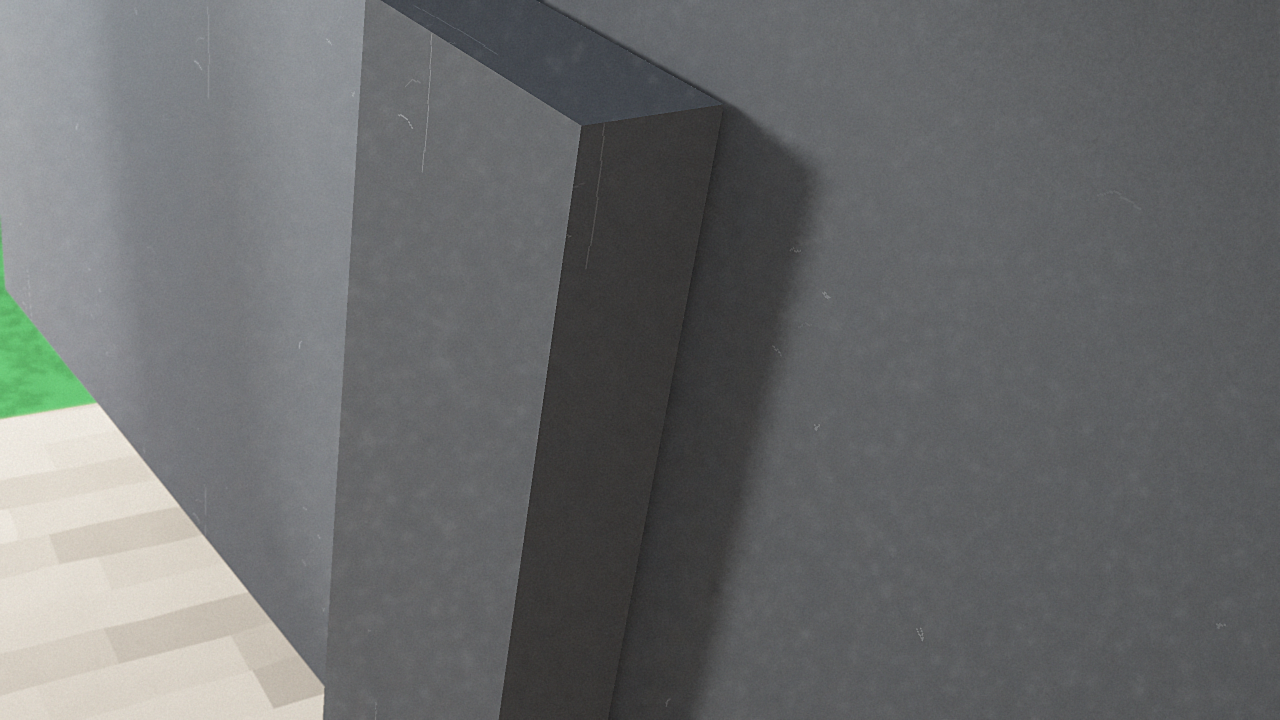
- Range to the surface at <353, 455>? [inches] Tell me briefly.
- Approximately 10.4 in.
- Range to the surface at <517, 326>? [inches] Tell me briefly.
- Approximately 8.4 in.
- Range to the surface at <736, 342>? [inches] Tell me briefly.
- Approximately 8.6 in.
